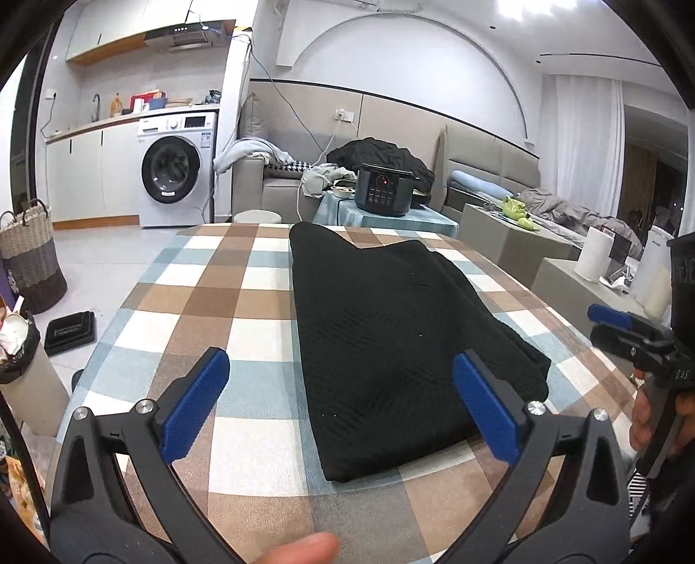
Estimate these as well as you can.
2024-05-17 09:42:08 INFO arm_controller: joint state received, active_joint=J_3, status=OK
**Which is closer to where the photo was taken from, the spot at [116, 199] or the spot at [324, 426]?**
The spot at [324, 426]

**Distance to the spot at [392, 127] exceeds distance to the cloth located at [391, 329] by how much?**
2.25 m

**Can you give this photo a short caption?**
Black fabric on a checkered table

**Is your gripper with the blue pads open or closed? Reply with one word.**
Open

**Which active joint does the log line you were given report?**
J_3

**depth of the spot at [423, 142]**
2.66 m

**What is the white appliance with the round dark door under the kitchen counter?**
A washing machine

